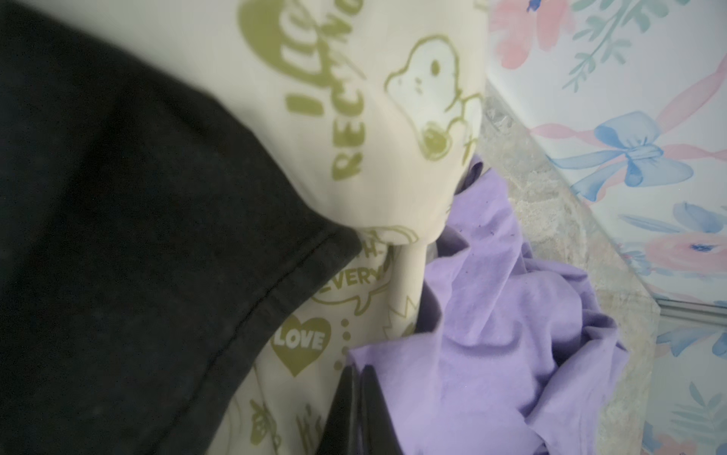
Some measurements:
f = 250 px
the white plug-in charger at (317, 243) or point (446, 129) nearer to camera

white plug-in charger not found

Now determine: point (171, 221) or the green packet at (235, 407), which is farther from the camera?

green packet not visible

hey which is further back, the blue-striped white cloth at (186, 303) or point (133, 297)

no blue-striped white cloth in this image

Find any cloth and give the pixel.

(491, 355)

